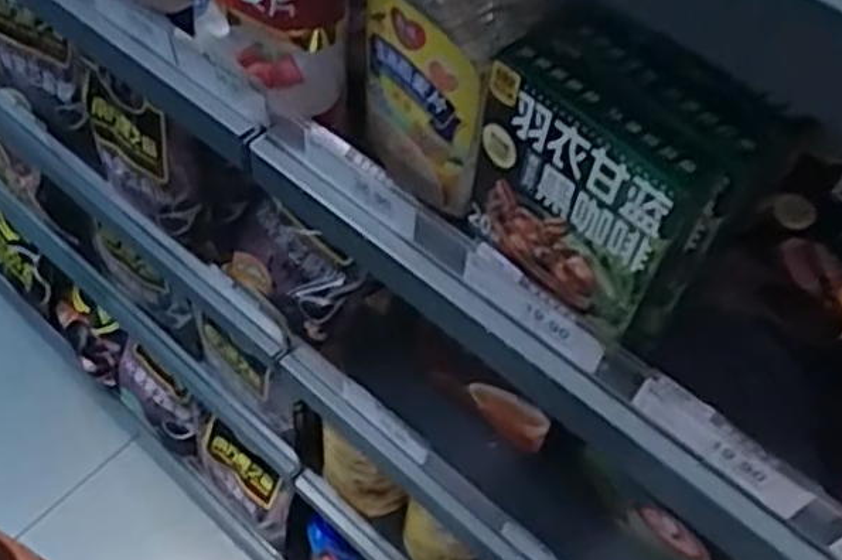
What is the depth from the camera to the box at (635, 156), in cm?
45.7
